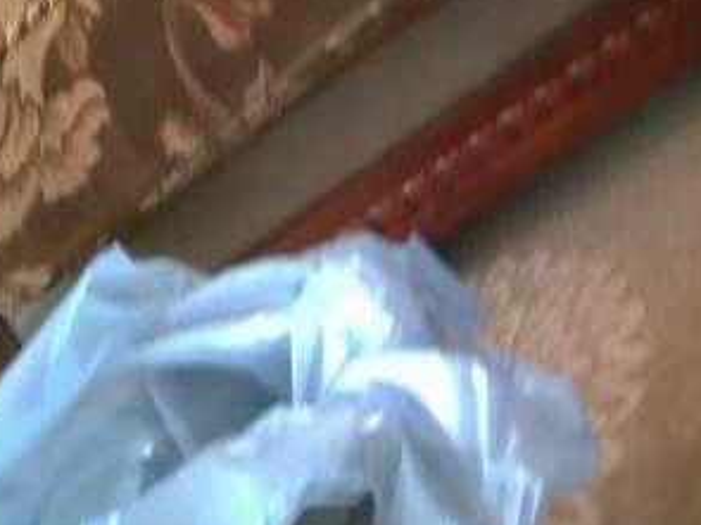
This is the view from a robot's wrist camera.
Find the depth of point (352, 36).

Point (352, 36) sits about 70 cm away.

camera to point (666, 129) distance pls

85 cm, roughly.

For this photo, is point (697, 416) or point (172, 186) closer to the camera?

Point (697, 416) is in front.

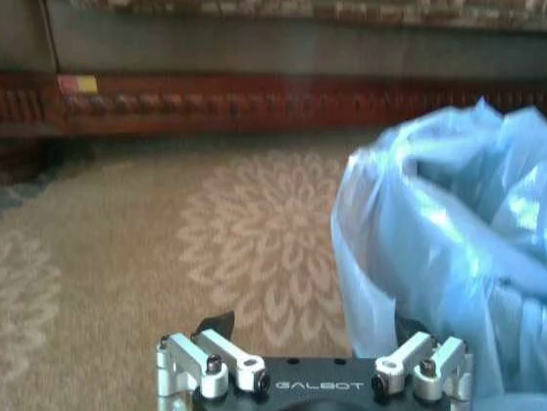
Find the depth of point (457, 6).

Point (457, 6) sits about 59 cm away.

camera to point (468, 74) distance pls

77 cm, roughly.

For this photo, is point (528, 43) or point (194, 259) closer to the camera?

Point (194, 259) is in front.

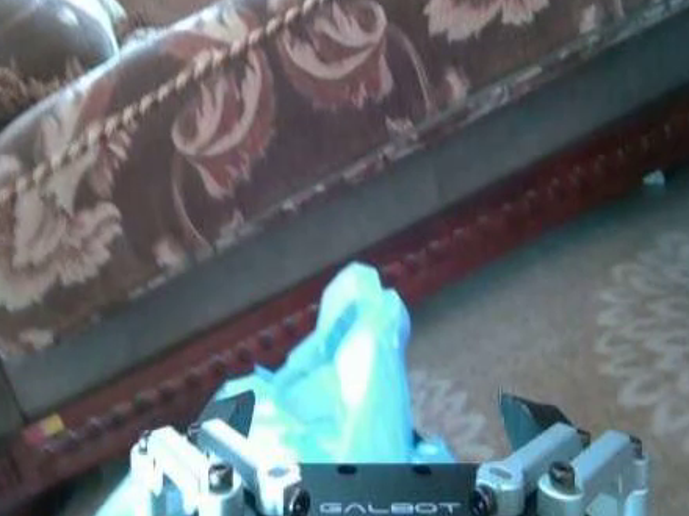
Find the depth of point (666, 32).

Point (666, 32) sits about 75 cm away.

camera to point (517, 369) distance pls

71 cm, roughly.

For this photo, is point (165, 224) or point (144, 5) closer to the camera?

Point (165, 224) is in front.

